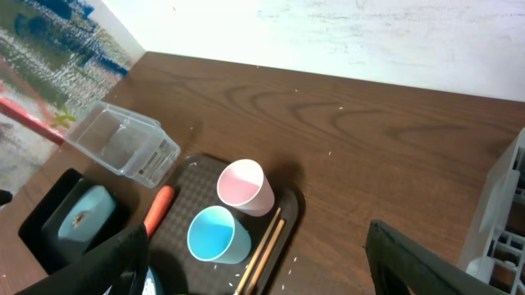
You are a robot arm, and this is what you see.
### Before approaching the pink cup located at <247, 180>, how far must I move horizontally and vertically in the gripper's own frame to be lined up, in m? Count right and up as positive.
(-0.023, -0.160)

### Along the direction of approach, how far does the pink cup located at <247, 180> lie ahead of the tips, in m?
0.300

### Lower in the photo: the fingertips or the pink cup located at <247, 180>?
the fingertips

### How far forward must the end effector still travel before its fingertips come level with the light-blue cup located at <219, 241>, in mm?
248

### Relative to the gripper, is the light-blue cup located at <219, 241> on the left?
yes

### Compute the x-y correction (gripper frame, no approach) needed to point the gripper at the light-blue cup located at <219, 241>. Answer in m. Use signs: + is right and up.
(-0.066, -0.241)

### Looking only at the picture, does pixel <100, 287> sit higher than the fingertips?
no

